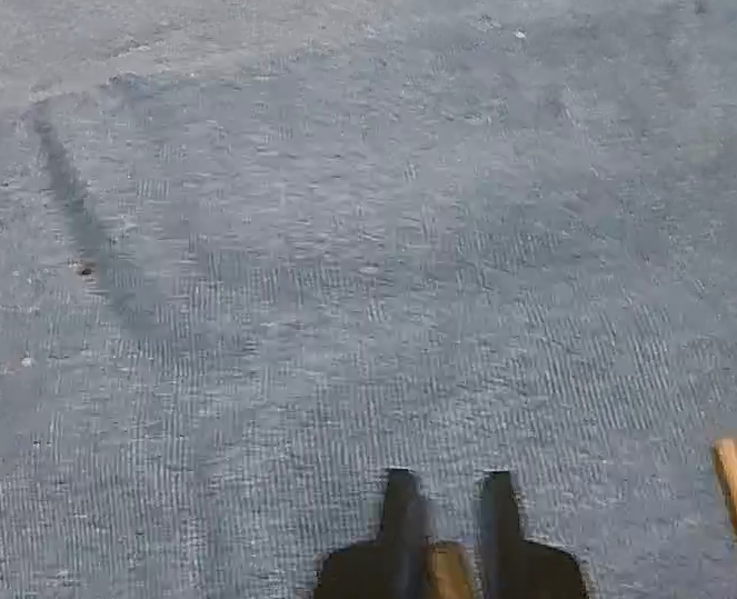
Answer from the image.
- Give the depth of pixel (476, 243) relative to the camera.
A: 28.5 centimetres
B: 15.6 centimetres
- B
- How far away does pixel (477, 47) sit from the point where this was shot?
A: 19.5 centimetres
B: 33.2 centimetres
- A
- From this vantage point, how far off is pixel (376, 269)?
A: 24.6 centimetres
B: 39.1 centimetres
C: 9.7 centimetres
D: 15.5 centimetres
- D
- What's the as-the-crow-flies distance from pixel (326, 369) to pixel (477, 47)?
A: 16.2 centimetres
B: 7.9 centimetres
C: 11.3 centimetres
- C
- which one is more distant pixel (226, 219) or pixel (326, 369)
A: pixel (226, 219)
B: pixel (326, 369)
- A
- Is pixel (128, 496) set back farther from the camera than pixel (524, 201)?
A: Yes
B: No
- B
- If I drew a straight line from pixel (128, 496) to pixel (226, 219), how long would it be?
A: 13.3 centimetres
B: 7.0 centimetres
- B
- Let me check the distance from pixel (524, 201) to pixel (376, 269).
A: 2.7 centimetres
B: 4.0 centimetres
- B
